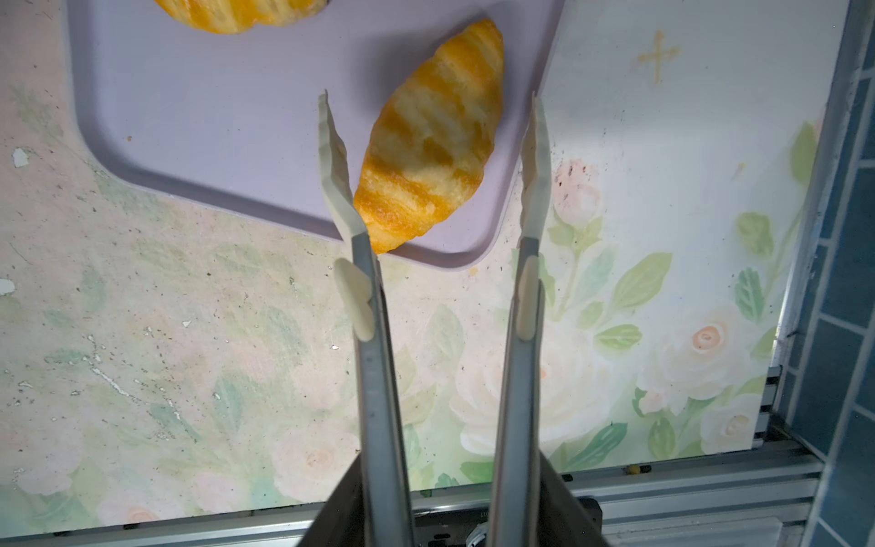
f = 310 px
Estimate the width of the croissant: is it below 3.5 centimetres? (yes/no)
no
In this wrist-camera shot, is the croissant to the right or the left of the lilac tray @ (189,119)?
right
